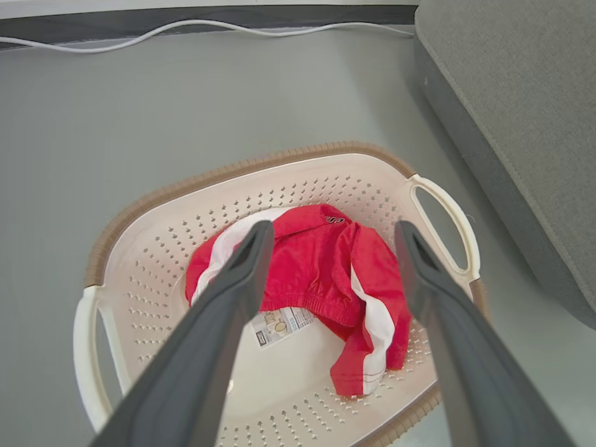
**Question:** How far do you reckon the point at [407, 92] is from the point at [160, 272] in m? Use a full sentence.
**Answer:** The segment joining the point at [407, 92] and the point at [160, 272] has a length of 0.469 meters.

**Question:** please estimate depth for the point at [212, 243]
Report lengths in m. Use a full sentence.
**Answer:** Measured from the camera, the point at [212, 243] is 0.301 meters away.

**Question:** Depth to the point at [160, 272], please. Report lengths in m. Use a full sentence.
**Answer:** The point at [160, 272] has a depth from the camera of 0.271 meters.

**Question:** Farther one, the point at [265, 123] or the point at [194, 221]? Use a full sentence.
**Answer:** Of the point at [265, 123] and the point at [194, 221], the camera is farther from the point at [265, 123].

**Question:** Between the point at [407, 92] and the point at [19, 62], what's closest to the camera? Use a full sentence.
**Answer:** Of the point at [19, 62] and the point at [407, 92], the one nearer the lens is the point at [19, 62].

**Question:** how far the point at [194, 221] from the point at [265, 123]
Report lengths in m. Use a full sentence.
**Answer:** The point at [194, 221] and the point at [265, 123] are 0.211 meters apart.

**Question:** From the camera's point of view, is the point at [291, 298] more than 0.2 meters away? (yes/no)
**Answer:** yes

